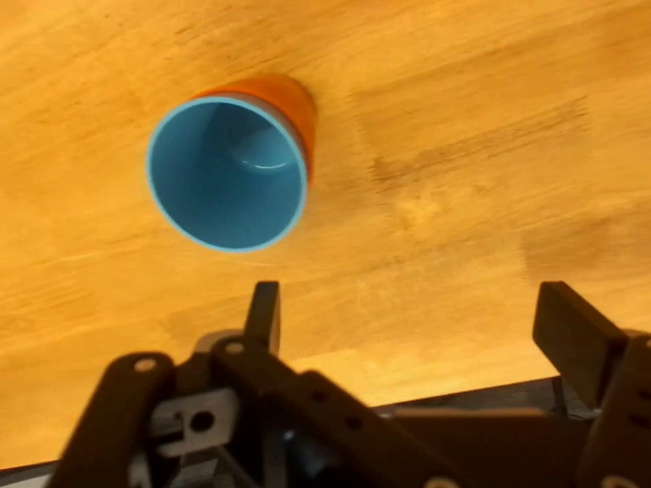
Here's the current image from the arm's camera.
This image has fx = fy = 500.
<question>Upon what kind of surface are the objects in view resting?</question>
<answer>A light wooden tabletop</answer>
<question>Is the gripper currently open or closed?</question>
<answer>The gripper is open.</answer>
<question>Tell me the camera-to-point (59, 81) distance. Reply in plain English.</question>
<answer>Close to 326 millimeters.</answer>
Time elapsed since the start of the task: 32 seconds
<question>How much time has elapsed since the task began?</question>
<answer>32 seconds</answer>
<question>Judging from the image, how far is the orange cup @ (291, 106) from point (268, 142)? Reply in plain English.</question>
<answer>Close to 62 millimeters.</answer>
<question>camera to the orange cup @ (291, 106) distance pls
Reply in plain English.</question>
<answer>Estimated at 257 millimeters.</answer>
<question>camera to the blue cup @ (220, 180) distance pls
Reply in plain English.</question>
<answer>Roughly 294 millimeters from the viewpoint.</answer>
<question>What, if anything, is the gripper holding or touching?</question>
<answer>Nothing</answer>
